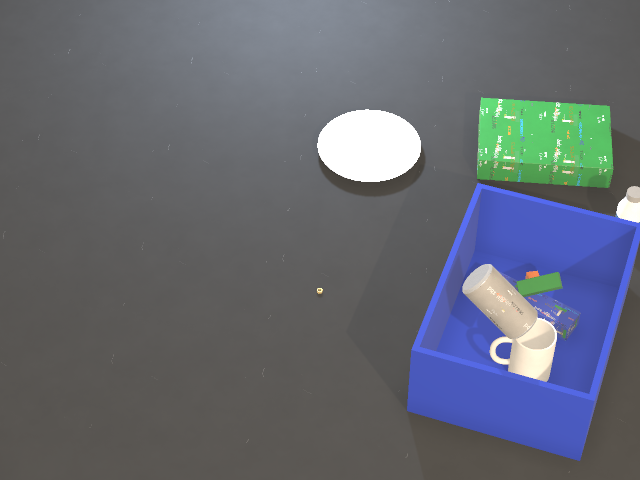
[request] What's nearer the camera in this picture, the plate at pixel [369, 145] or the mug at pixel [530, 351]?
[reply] mug
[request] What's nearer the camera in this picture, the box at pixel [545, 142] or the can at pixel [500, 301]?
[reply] can
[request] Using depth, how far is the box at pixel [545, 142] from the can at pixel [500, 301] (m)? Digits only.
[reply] 0.56
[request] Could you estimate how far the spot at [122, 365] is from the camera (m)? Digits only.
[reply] 2.47
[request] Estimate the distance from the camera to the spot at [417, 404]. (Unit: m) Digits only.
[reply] 2.38
